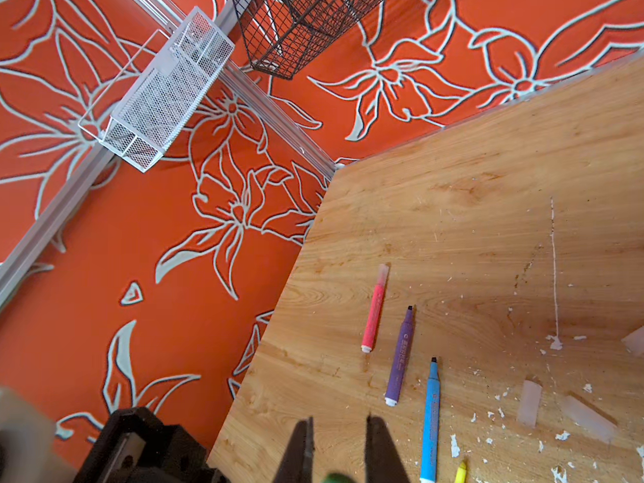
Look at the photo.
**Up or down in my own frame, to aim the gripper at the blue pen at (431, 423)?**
In the gripper's frame, pointing straight at the blue pen at (431, 423) requires the gripper to move down.

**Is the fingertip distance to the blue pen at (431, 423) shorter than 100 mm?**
no

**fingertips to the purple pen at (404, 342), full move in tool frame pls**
The gripper should go 89 mm to the right, 229 mm down and 285 mm forward.

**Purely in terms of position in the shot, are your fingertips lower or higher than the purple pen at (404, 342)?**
In the shot, the fingertips appear lower than the purple pen at (404, 342).

